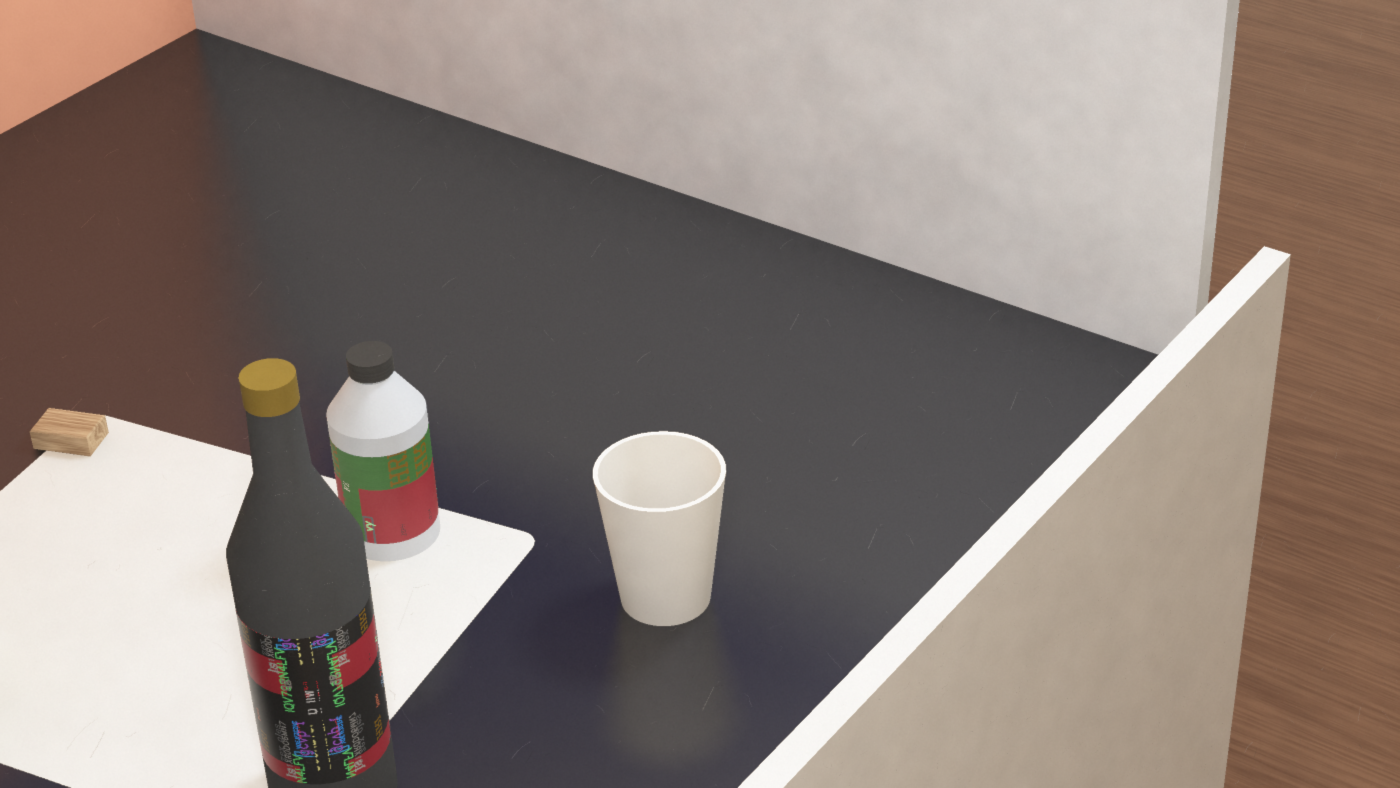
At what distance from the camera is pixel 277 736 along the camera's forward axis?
1.405m

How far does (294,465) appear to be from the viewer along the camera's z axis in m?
1.319

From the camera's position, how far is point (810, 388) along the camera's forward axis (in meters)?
1.797

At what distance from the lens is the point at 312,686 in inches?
54.16

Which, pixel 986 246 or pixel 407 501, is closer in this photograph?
pixel 407 501

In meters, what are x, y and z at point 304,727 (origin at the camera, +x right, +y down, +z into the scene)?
(-0.224, 0.189, 1.393)

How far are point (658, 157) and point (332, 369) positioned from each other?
1.161 ft

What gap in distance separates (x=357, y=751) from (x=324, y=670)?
6.8cm

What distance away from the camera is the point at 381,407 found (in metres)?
1.590

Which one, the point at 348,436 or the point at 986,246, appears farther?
the point at 986,246

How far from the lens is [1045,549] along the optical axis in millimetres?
1521

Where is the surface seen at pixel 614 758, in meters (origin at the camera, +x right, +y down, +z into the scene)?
(-0.052, 0.220, 1.486)

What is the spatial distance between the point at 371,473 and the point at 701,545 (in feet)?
0.742

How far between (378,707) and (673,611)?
23.4 centimetres

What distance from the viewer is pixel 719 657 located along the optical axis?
61.36 inches

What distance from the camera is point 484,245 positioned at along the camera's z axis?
6.477ft

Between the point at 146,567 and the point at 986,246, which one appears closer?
the point at 146,567
